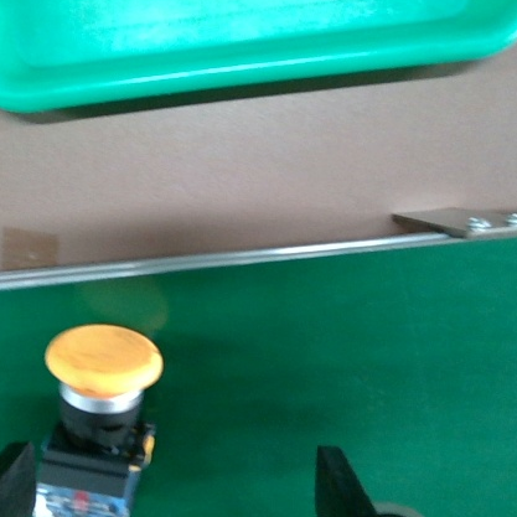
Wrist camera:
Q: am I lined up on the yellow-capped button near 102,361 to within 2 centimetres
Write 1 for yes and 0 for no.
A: 0
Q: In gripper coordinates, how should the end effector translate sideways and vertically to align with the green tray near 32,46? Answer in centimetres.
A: 7.2 to the left and 16.3 up
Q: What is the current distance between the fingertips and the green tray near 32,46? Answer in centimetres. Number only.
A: 19.5
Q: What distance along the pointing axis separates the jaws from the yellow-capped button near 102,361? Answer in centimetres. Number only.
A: 0.6
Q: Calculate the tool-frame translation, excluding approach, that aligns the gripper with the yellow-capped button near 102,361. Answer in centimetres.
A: 2.7 to the left and 3.2 up
